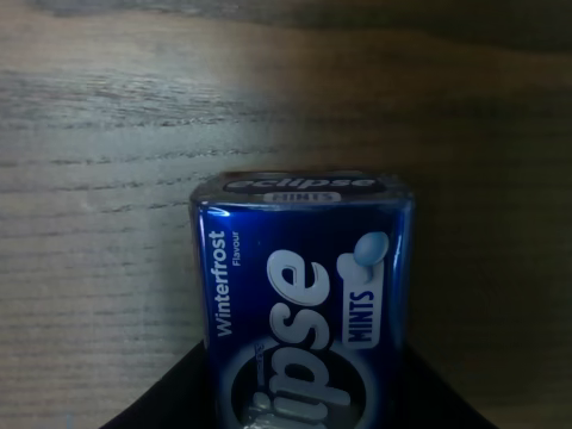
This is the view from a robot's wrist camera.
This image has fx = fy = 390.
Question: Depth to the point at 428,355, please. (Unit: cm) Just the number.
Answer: 10.0

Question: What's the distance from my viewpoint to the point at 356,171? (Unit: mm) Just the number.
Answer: 87

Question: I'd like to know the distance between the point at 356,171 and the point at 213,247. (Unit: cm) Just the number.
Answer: 3.8

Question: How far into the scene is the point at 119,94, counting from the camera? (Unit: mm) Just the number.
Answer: 84

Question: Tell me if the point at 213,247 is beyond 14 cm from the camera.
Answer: no

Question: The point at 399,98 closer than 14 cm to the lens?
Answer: yes

